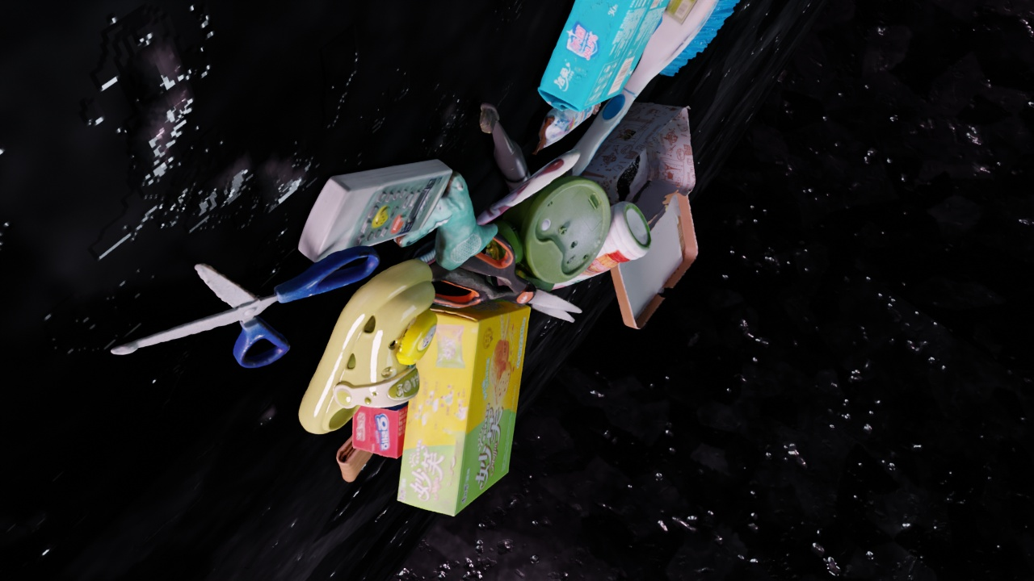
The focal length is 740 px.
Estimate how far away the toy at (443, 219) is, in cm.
60.3
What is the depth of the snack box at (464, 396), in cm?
81.0
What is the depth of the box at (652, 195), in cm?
98.6
